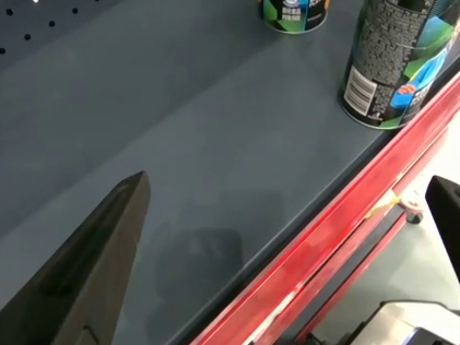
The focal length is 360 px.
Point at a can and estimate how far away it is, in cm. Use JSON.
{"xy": [409, 28], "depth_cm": 21.3}
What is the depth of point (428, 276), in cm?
119.3
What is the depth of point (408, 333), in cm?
91.6
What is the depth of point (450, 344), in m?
0.916
